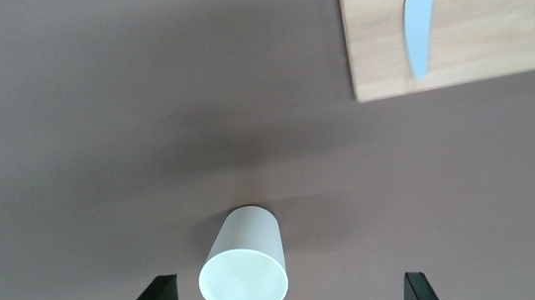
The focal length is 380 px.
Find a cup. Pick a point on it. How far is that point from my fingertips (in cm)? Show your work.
Where the fingertips would meet: at (291, 279), depth ≈ 16.4 cm
Cup: at (242, 274), depth ≈ 34.5 cm
Forward = object depth − fingertip depth = 34.5 − 16.4 = 18.1 cm
Right of the fingertips ≈ -5.6 cm
Down from the fingertips ≈ 6.2 cm
Total distance = √(forward² + right² + down²) = √(18.1² + (-5.6)² + 6.2²) = 19.9 cm
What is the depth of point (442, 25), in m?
0.32
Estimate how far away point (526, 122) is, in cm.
37.3
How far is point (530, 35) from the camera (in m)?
0.33
